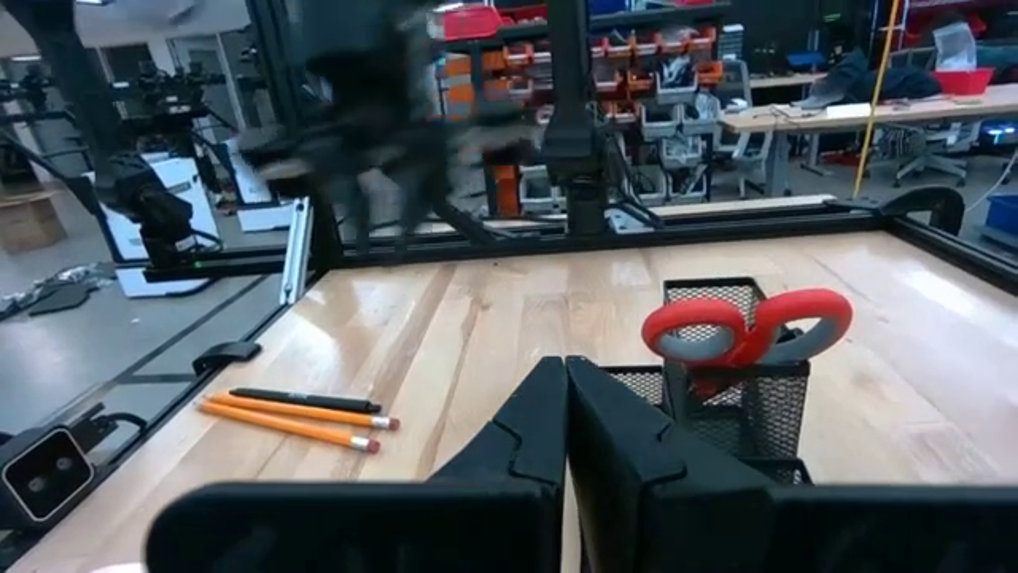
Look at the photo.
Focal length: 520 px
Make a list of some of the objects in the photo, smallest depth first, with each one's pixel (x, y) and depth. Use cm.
- black mesh pen holder: [743, 411], 25.0 cm
- orange pencil: [365, 444], 35.0 cm
- orange pencil: [366, 420], 37.8 cm
- black pen: [361, 406], 39.2 cm
- orange storage bin: [710, 74], 202.8 cm
- red plastic bin: [975, 81], 220.5 cm
- office chair: [929, 147], 353.1 cm
- cardboard box: [27, 222], 389.4 cm

